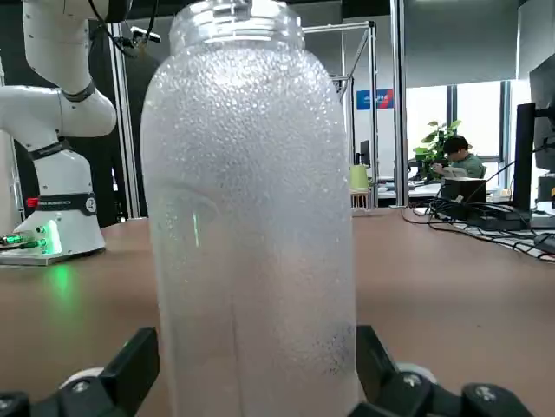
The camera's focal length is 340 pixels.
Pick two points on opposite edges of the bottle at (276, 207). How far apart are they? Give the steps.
Real span ≈ 7.8 cm
Endpoints: (149, 214), (349, 204)
Span in pixels = sqrt((349 - 149)^2 + (214 - 204)^2) = 200 px
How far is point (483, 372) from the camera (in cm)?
28.4
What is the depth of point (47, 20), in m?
0.608
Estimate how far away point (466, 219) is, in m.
0.978
